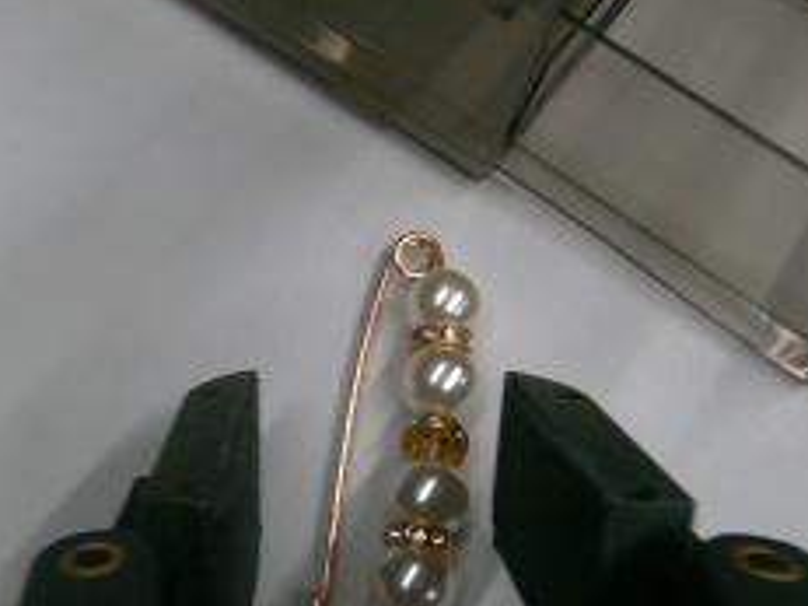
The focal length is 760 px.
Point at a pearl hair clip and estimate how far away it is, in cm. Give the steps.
Position in the image: (414, 569)
Edges: (333, 471), (467, 495)
Size in pixels = √((467 − 333)² + (495 − 471)²) = 136 px
Physical size ≈ 2.0 cm
Distance from the camera = focal length × physical size / size in pixels = 760 × 2.0 / 136 = 11.2 cm
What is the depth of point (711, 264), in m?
0.12
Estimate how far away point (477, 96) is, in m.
0.12
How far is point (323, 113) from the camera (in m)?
0.14
